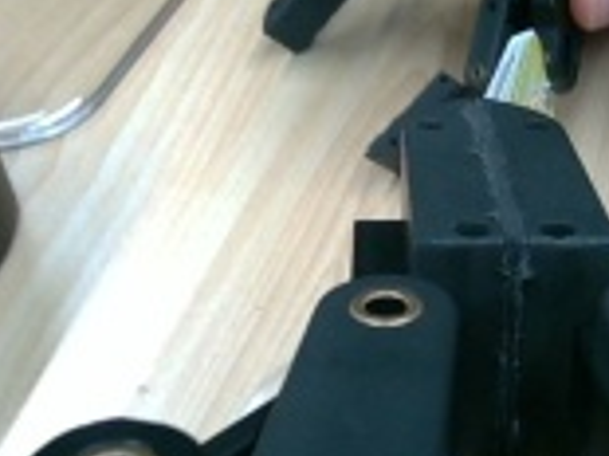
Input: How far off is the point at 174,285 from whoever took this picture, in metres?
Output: Depth: 0.280 metres.
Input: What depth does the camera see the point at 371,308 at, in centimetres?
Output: I'd estimate 8.1 centimetres.
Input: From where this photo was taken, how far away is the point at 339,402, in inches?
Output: 2.6 inches from the camera.
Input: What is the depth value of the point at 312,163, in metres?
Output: 0.313 metres from the camera.
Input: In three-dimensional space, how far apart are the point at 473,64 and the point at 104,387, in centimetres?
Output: Around 15.3 centimetres, point to point.
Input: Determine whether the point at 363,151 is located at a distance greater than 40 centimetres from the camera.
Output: No.
